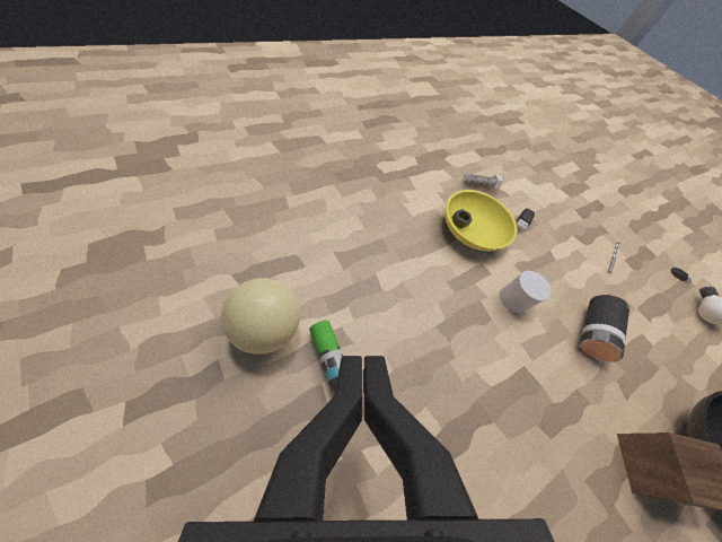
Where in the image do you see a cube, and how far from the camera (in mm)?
(674, 468), 210 mm

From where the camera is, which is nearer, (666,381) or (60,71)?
(666,381)

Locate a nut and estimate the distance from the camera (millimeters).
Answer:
(464, 217), 342 millimeters

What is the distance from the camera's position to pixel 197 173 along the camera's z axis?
313 mm

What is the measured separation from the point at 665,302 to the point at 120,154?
648mm

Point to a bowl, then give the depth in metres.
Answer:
(485, 220), 0.354 metres

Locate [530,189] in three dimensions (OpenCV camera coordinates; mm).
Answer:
(244, -117, 412)

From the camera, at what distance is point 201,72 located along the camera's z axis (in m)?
0.404

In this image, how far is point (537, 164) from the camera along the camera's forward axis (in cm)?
44.8

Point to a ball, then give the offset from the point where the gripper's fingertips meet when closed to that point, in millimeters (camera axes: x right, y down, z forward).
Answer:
(261,315), offset (-68, -18, 54)

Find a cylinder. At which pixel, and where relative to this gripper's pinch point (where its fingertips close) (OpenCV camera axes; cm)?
(525, 291), offset (15.5, -2.8, 13.4)

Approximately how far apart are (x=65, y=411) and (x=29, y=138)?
0.952 feet

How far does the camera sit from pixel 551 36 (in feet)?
2.546

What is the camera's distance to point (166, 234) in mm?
269

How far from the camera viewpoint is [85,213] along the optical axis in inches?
10.39

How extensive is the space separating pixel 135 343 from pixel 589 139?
2.372ft

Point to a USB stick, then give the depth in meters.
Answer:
[525,219], 0.361 meters

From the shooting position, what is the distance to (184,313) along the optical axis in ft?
0.775

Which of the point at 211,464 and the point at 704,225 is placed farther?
the point at 704,225

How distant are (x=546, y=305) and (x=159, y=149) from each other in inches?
18.08

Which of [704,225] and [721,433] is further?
[704,225]

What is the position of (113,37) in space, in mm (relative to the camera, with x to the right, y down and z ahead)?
(-1306, -1228, 1512)

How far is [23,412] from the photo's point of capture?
0.611 ft
